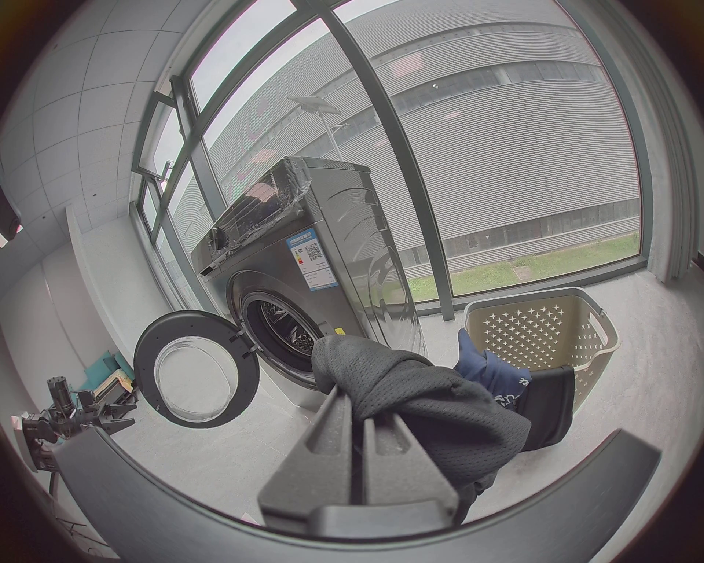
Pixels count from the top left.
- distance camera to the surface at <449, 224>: 90.1 centimetres
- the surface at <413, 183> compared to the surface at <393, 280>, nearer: the surface at <393, 280>
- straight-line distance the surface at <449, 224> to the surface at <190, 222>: 259.6 centimetres
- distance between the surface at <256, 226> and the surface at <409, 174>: 69.4 centimetres
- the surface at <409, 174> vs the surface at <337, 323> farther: the surface at <409, 174>
